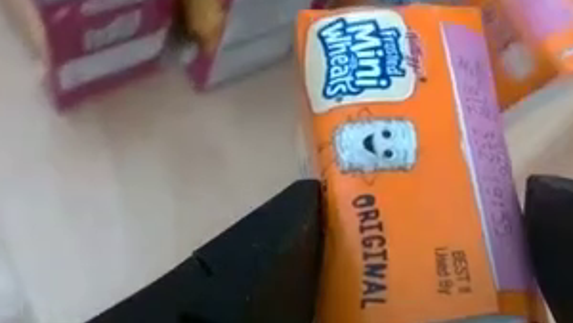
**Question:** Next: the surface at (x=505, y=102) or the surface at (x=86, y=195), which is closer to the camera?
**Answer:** the surface at (x=505, y=102)

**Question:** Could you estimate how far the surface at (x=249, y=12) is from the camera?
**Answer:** 8.0 in

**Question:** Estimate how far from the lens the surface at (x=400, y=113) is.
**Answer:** 4.1 in

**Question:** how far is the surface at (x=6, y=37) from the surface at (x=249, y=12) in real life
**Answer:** 4.0 in

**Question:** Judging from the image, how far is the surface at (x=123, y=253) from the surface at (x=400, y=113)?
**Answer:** 5.9 in

